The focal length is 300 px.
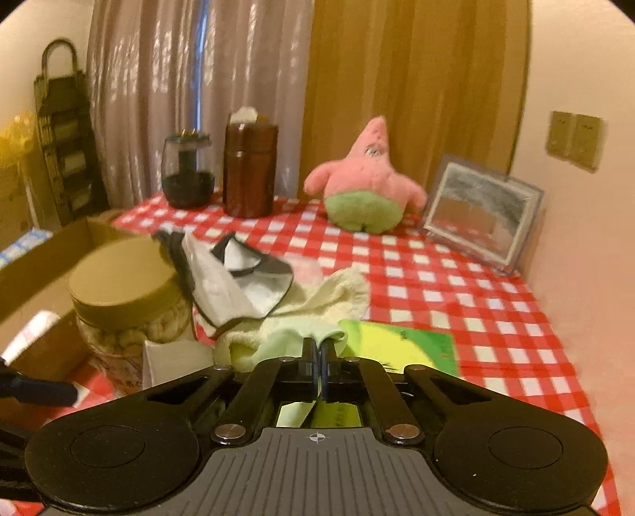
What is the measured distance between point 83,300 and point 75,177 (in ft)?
7.374

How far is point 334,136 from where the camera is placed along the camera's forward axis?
616mm

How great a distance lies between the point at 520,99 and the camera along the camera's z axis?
0.473 metres

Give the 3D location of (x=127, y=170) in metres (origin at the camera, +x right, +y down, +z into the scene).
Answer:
(-1.310, -0.710, 1.670)

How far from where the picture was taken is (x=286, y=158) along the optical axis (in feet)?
4.817

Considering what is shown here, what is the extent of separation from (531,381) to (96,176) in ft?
8.448

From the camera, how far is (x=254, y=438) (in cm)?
5.9

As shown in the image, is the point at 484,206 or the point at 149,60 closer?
the point at 484,206

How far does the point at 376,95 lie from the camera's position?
551 mm

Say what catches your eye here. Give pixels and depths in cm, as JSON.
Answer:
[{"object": "cream towel", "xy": [318, 302], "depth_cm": 30.5}]

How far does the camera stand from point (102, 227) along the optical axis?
385mm

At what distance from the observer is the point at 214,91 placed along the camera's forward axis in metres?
1.339

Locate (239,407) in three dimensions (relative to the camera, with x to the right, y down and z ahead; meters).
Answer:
(-0.020, 0.035, 0.070)

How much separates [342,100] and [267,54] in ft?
3.379

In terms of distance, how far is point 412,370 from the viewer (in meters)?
0.094

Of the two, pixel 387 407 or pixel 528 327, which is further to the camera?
pixel 528 327

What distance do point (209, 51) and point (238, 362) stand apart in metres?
1.687

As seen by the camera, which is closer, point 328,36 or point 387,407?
point 387,407
